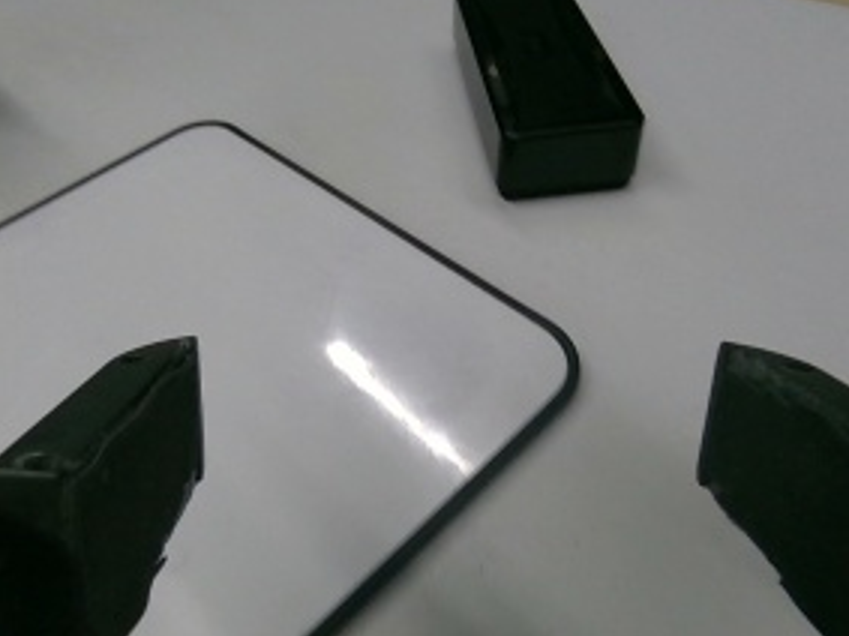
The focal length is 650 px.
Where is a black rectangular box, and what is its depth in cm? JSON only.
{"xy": [547, 88], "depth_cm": 23.1}
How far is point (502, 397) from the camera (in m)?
0.177
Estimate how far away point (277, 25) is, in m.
0.350
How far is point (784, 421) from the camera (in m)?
0.079
